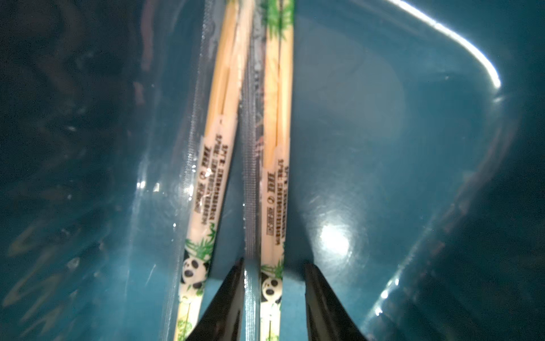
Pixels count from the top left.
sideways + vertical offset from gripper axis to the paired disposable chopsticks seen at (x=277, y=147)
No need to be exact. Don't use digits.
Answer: zero centimetres to the right / six centimetres up
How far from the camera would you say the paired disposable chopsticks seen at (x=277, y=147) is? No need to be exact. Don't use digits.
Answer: seven centimetres
